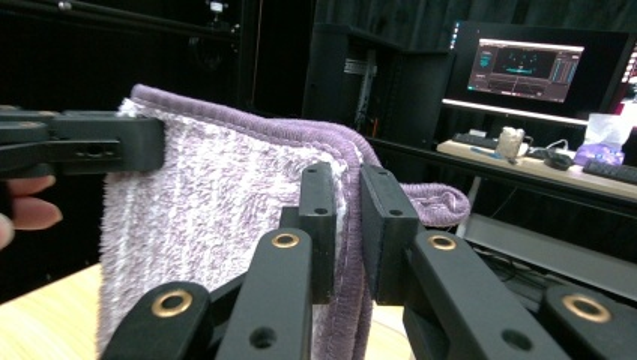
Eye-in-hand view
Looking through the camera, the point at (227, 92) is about 1523 millimeters away.
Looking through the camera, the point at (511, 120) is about 1481 millimeters away.
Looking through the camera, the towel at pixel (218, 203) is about 123 millimeters away.
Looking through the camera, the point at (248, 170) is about 126 millimeters away.
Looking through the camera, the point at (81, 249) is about 1262 millimeters away.
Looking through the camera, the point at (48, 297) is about 462 millimeters away.
